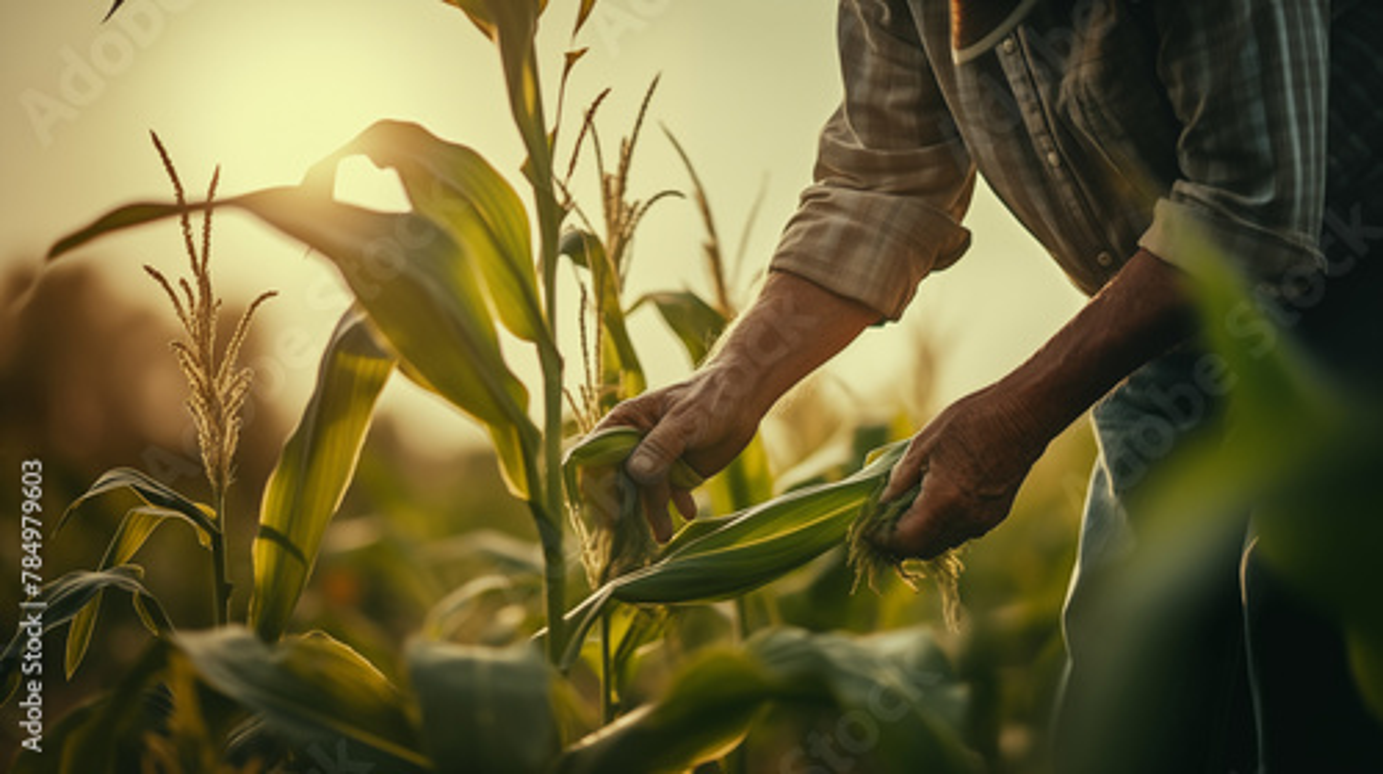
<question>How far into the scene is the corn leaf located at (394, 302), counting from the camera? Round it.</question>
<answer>1.5 m</answer>
